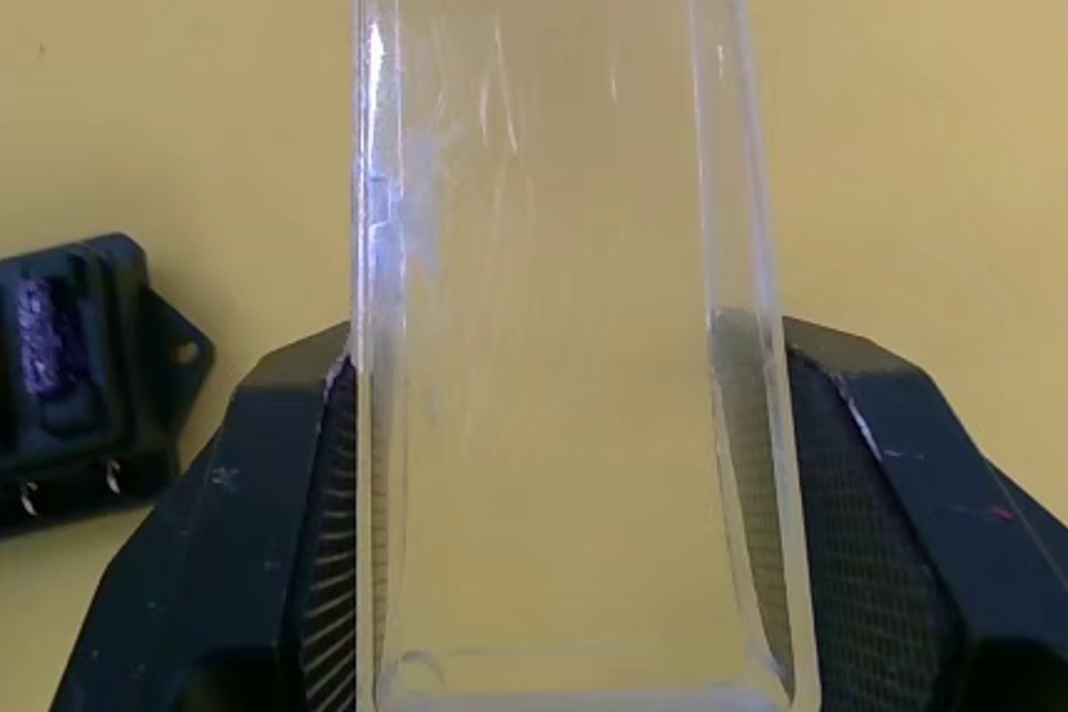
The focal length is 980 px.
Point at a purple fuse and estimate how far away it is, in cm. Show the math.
Pixel: (48, 322)
Opposite edges: (46, 280), (55, 397)
Size in pixels = sqrt((55 - 46)^2 + (397 - 280)^2) = 117 px
Actual size: about 1.7 cm
Distance = focal length * actual size / size in pixels = 980 * 1.7 / 117 = 14.2 cm
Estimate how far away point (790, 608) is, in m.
0.079
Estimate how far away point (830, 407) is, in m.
0.075
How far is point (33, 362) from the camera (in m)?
0.142
